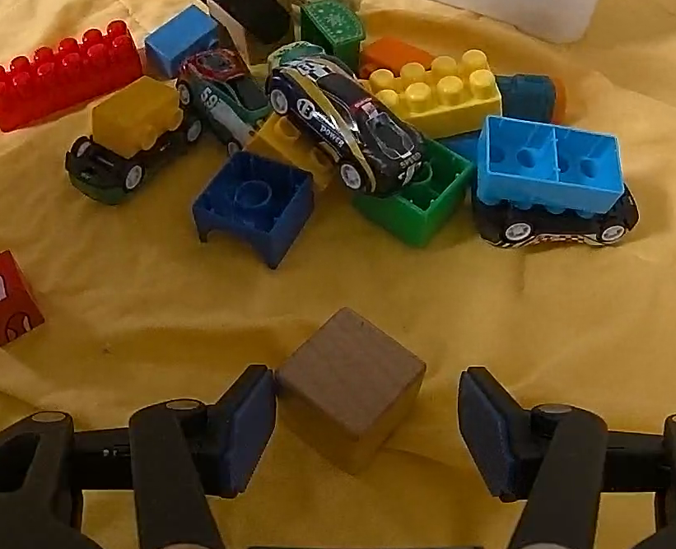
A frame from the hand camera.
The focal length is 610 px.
Q: what is distance of the spot at (177, 448) to the camera
A) 8 centimeters B) 16 centimeters C) 32 centimeters D) 4 centimeters
A: A
Q: Is it more than 10 centimeters from the camera to the spot at (240, 166)?
A) No B) Yes
A: B
Q: Estimate, in the real 3D scene, the distance from the spot at (345, 253) to the spot at (448, 394).
A) 6 centimeters B) 12 centimeters C) 42 centimeters D) 22 centimeters
A: A
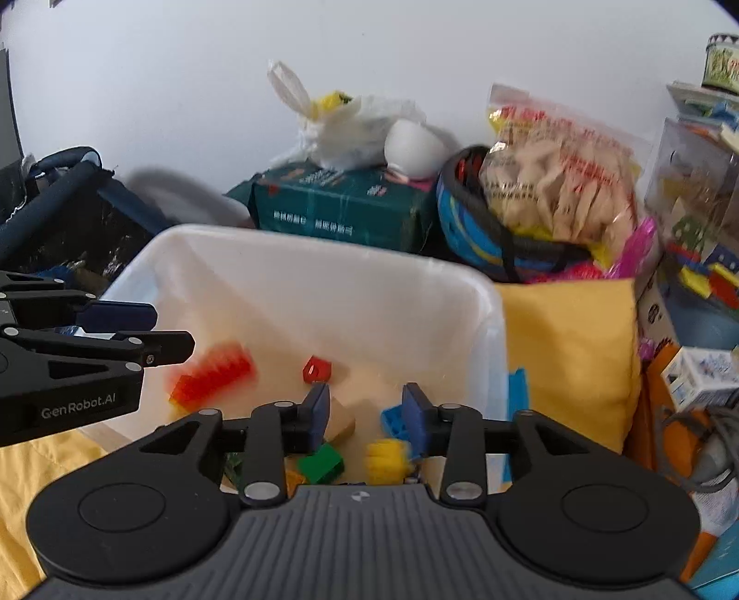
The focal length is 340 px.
Q: what is distance of the spot at (239, 136) to the camera
A) 65 centimeters B) 42 centimeters C) 99 centimeters
A: A
Q: Is it more than 40 centimeters from the camera to the spot at (178, 162)?
A) Yes B) No
A: A
Q: Estimate, in the real 3D scene, the distance from the spot at (128, 544) to the spot at (239, 136).
A) 38 centimeters B) 9 centimeters C) 18 centimeters D) 78 centimeters
A: D
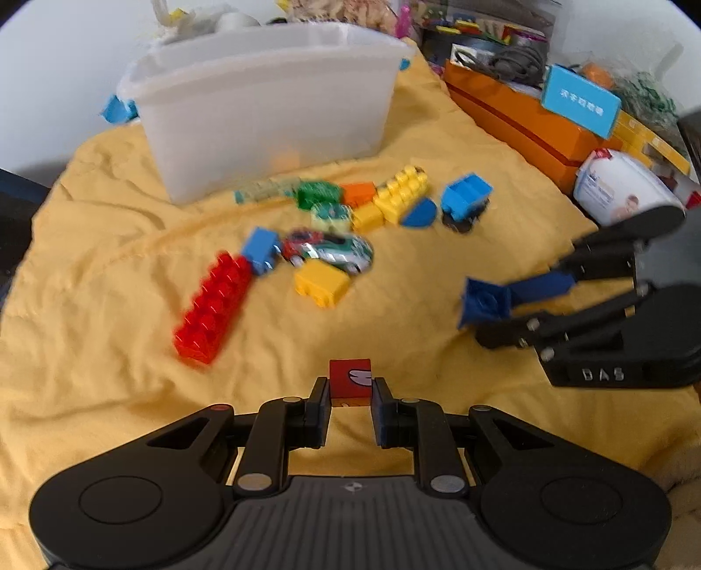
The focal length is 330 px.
Q: what is distance of the spot at (97, 170) to the camera
A) 59 centimeters B) 28 centimeters C) 124 centimeters
A: B
Q: Is it more than 50 centimeters from the camera to the spot at (398, 188)?
A) No B) Yes
A: A
Q: Estimate, in the real 3D scene, the distance from the spot at (610, 411) to the spot at (597, 311).
A) 5 centimeters B) 10 centimeters
A: B
